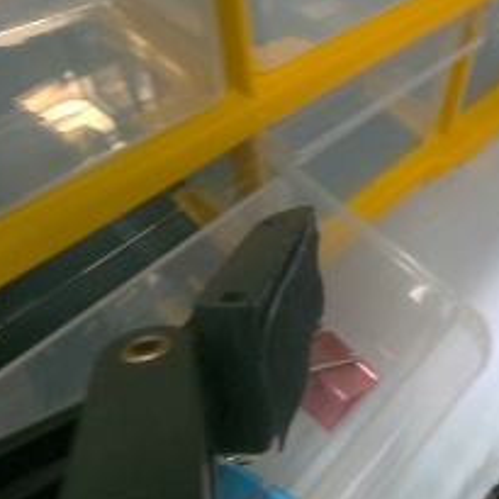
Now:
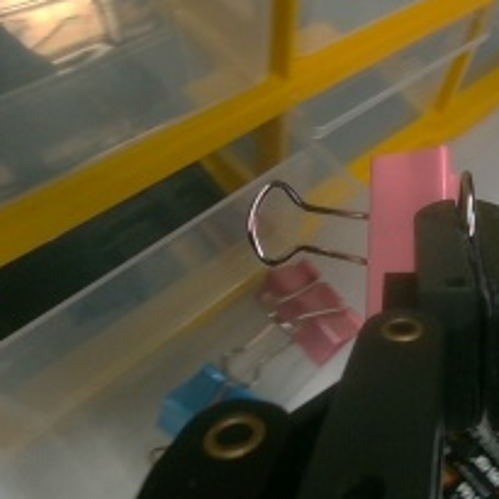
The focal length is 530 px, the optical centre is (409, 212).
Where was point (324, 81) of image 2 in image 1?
[297, 98]
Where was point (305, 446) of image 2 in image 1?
on the gripper
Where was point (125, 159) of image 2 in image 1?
[57, 200]
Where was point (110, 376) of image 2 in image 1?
hidden
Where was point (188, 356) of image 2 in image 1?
hidden
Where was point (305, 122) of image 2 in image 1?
[281, 147]
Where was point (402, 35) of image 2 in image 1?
[383, 42]
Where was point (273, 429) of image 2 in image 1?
on the gripper
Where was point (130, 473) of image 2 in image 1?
out of view
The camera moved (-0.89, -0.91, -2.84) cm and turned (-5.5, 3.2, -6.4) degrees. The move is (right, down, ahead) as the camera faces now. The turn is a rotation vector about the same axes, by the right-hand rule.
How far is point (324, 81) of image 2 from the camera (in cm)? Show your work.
Match in image 1: (297, 98)
Lens distortion: small
With the camera's turn undone = (297, 98) rotated by (5.5, -3.2, 6.4) degrees = (279, 28)
Shift in y = 28 − 81 = -53 px
Pixels from centre = 28 − 212 = -184 px
Depth = (focal length × move down − pixels from centre × move ahead) / shift = (530 × (-0.91) − (-184) × (-2.84)) / (-53) = (-482.3 − 522.56) / (-53) = -1004.86 / (-53) = 19.0 cm
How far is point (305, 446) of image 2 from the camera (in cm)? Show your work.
Match in image 1: it moves with the camera, so can't triangulate
Estimated depth ≈ 6.2 cm
